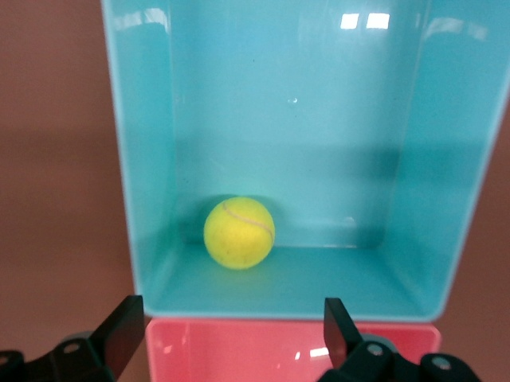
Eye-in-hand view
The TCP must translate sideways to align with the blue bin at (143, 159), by 7.2 cm to the left.
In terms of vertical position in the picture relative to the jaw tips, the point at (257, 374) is further down.
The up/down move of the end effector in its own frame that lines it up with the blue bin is 7.6 cm up.
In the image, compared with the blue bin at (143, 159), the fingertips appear lower.
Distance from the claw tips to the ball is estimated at 10.6 cm.
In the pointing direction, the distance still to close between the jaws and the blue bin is 7.0 cm.
